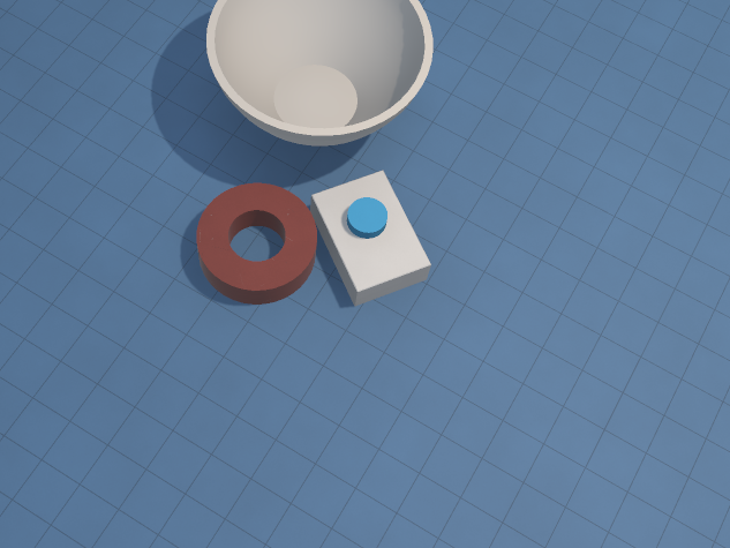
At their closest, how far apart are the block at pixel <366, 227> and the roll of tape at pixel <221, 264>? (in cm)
0.4
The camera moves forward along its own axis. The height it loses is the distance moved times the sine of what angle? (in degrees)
65
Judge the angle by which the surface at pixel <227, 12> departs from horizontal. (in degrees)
74
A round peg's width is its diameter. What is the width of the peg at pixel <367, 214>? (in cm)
2.2
